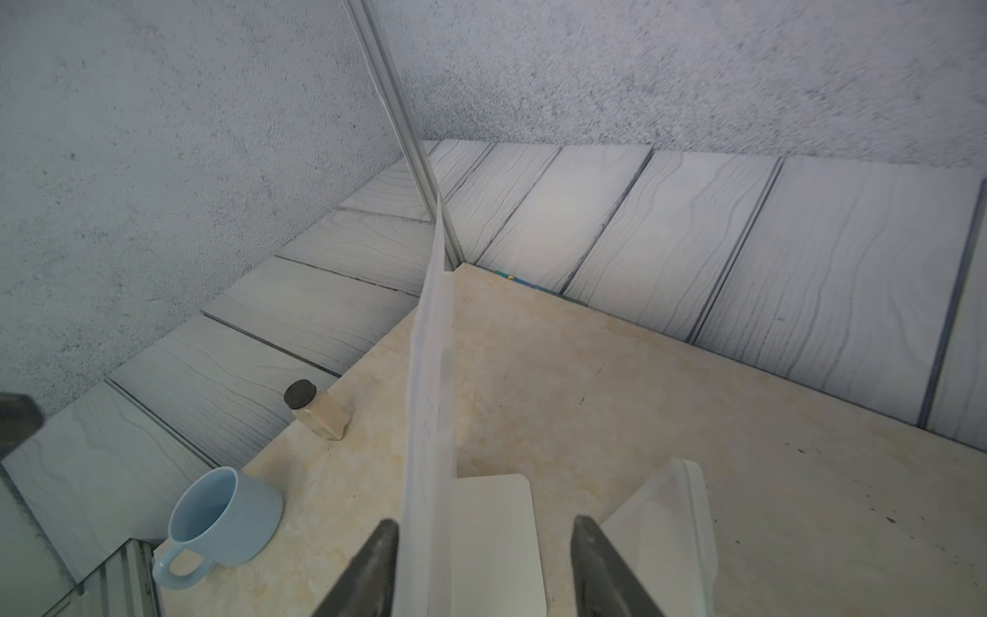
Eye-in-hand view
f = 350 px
Could you tell me whether the light blue cup at column 224, row 519 would fit into a gap 200 mm wide?
A: No B: Yes
=> B: Yes
What's the z-distance of the light blue cup at column 224, row 519 from the camera?
A: 1394 mm B: 760 mm C: 415 mm D: 2555 mm
=> C: 415 mm
